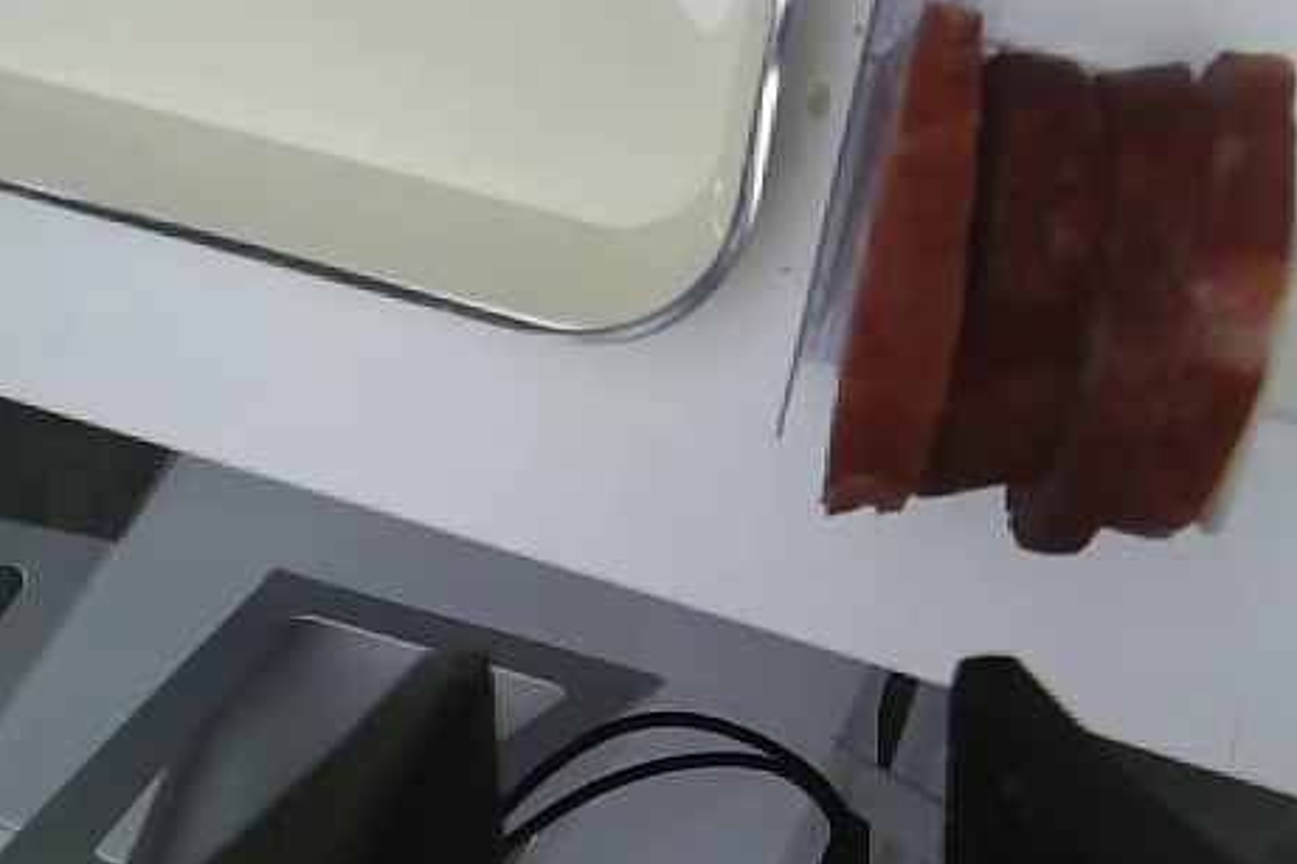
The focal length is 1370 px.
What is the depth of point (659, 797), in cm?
46.2
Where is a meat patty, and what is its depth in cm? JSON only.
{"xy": [915, 268], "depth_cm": 15.3}
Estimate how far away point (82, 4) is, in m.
0.236
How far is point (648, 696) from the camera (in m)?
0.471
